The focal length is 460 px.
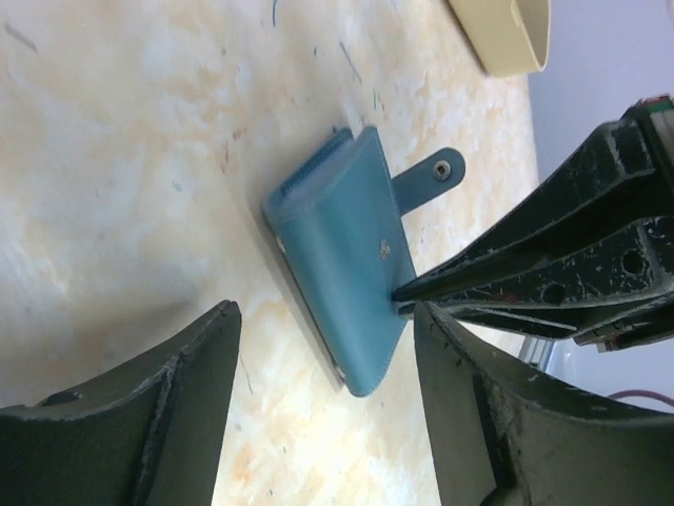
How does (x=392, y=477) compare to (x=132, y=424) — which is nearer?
(x=132, y=424)

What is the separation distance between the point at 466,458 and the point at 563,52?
0.599 meters

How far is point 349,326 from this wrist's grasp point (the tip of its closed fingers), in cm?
4.9

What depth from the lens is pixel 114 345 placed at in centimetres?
12.9

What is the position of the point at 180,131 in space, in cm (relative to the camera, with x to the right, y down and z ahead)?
(-5.1, -4.0, 14.7)

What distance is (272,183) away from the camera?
0.599 feet

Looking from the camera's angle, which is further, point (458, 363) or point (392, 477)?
point (392, 477)

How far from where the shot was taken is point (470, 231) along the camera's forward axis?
14.61 inches

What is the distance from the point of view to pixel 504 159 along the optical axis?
0.450 metres

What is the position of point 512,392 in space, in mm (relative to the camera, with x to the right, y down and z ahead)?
(29, 23, 77)

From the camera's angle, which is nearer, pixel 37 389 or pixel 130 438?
pixel 130 438

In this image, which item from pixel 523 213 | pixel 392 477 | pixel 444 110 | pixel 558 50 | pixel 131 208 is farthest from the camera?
pixel 558 50

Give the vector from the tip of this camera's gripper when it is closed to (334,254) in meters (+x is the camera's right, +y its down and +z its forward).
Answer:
(0.003, -0.019, 0.032)

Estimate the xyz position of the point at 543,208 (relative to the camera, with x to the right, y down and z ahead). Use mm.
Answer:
(77, -17, 171)

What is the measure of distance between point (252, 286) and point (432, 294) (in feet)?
0.281

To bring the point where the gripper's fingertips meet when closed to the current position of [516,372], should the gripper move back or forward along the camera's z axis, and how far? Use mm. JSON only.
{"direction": "back", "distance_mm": 60}

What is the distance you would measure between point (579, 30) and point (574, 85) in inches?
2.49

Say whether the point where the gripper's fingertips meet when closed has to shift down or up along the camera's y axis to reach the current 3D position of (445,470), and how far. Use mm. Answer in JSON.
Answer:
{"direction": "down", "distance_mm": 33}

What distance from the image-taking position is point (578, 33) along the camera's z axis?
0.541 m

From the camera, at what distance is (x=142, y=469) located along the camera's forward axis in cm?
7.0

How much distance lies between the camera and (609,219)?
0.163m

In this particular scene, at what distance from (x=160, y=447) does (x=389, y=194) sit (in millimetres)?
158

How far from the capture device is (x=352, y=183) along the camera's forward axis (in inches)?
7.30

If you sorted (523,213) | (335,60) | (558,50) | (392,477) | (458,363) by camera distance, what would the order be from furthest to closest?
(558,50)
(392,477)
(335,60)
(523,213)
(458,363)

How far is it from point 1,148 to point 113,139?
29 millimetres

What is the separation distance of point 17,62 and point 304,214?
9.4cm

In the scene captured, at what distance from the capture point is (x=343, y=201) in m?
0.182
